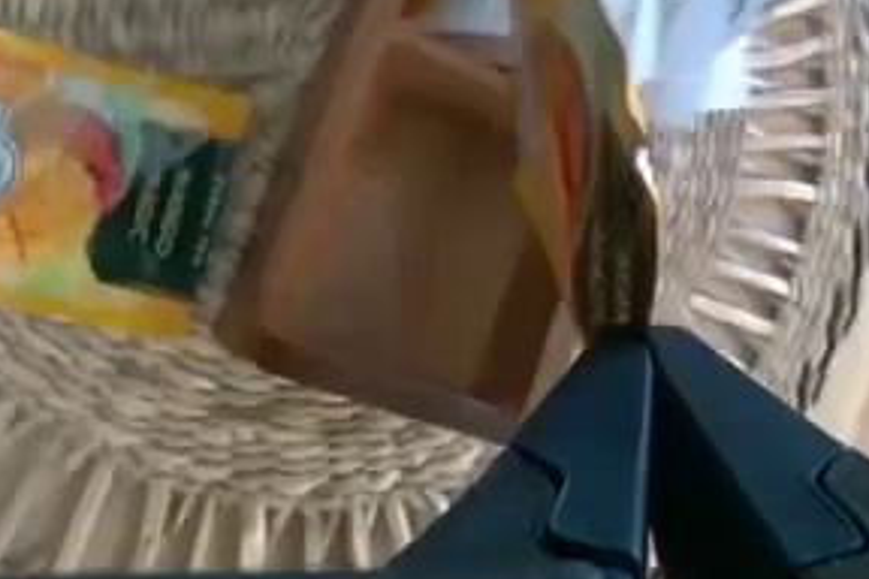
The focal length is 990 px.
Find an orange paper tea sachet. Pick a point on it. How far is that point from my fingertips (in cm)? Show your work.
Where the fingertips would meet: pixel (661, 362), depth ~ 10.9 cm
Orange paper tea sachet: pixel (52, 188), depth ~ 23.0 cm
Ahead = object depth - fingertip depth = 23.0 - 10.9 = 12.1 cm
Right of the fingertips ~ -13.2 cm
Down from the fingertips ~ -2.0 cm
Straight-line distance = sqrt(ahead**2 + right**2 + down**2) = sqrt(12.1**2 + (-13.2)**2 + (-2.0)**2) = 18.0 cm
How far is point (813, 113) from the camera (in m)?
0.337
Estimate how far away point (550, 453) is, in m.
0.074
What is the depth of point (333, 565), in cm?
25.8
